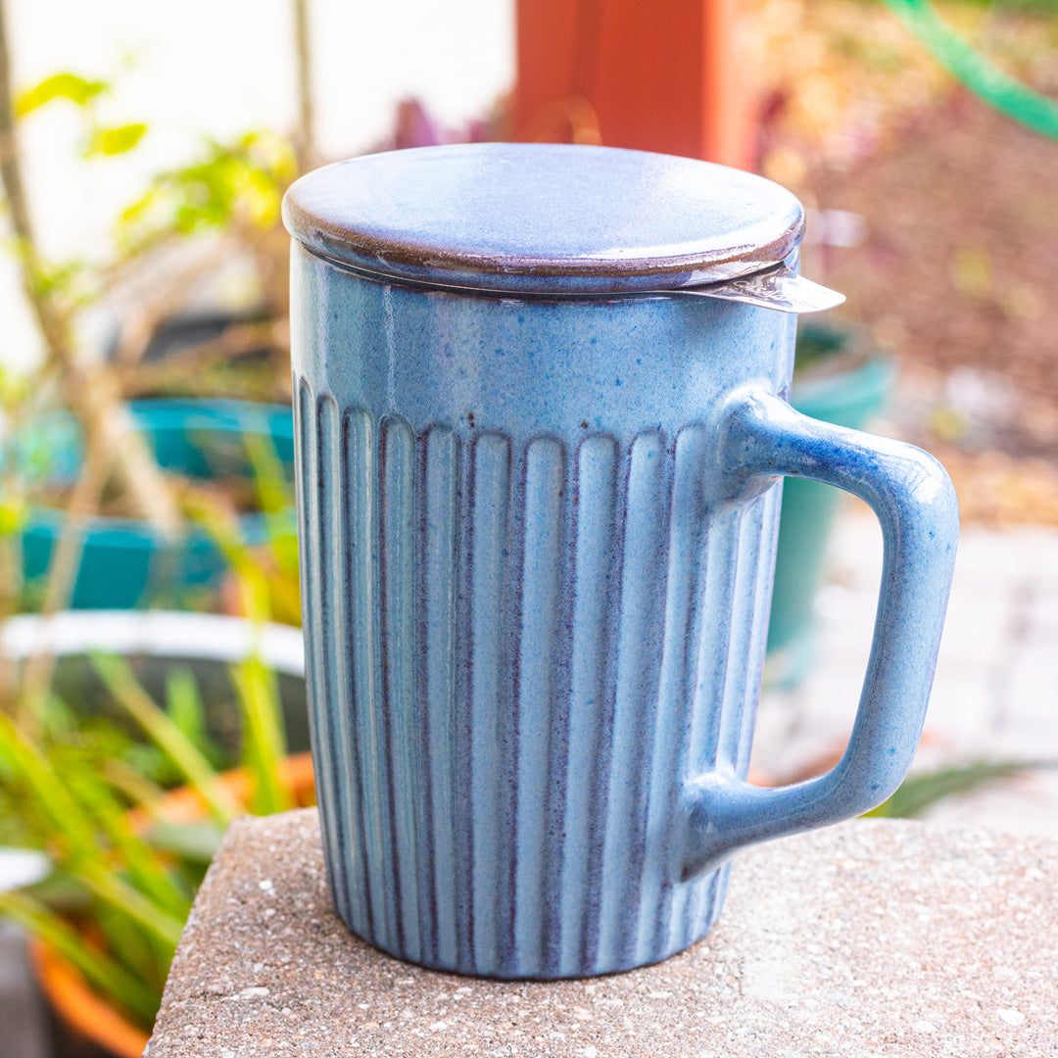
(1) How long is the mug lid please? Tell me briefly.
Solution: Estimated 3.6 inches.
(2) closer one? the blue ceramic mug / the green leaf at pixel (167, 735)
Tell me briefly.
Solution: Looks like the blue ceramic mug.
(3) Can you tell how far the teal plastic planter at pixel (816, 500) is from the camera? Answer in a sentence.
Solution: The depth is 34.9 inches.
